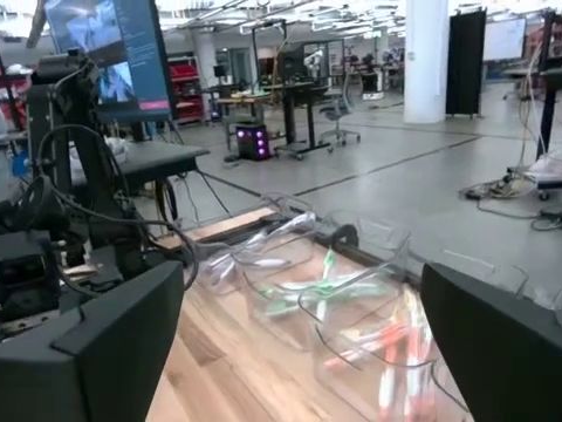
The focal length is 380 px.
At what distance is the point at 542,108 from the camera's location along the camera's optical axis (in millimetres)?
3434

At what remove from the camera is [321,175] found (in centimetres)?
441.0

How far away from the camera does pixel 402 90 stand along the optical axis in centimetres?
652.5

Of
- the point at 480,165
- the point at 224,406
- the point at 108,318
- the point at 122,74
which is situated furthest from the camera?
the point at 480,165

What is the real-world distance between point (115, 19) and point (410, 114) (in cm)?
585.1

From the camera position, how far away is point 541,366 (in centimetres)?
6.8

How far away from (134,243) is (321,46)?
5.359 m

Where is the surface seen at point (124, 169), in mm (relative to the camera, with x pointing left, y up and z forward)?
(460, 122, 1103)

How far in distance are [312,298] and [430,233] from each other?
2.455 m

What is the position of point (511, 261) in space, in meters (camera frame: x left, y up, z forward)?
(-1.406, -0.312, 2.375)

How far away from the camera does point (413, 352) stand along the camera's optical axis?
18.61 inches

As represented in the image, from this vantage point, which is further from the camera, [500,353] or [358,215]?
[358,215]

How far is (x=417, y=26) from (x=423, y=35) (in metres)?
0.162

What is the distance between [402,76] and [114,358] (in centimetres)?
695.2

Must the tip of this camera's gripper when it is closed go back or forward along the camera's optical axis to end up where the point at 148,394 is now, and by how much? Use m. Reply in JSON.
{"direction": "back", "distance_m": 0.025}

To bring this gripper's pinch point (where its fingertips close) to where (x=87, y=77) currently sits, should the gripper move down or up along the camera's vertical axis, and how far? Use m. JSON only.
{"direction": "up", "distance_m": 0.217}

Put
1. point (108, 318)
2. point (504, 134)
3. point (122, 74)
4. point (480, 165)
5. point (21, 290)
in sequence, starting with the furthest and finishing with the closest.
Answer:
1. point (504, 134)
2. point (480, 165)
3. point (122, 74)
4. point (21, 290)
5. point (108, 318)

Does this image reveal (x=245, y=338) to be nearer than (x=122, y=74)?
Yes

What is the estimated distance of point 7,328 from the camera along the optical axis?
36.4 cm

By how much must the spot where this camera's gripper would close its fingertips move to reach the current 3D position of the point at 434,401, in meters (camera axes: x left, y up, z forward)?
(-0.164, -0.192, 0.317)

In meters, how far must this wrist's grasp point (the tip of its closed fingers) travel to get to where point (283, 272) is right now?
0.632

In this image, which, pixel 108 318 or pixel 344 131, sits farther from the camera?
pixel 344 131

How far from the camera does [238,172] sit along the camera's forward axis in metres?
4.864

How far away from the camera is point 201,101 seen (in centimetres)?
570.8

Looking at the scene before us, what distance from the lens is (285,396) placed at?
45.6cm

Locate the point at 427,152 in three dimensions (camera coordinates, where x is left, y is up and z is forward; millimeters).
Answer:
(-1873, 741, 4947)

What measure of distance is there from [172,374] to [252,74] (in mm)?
5489
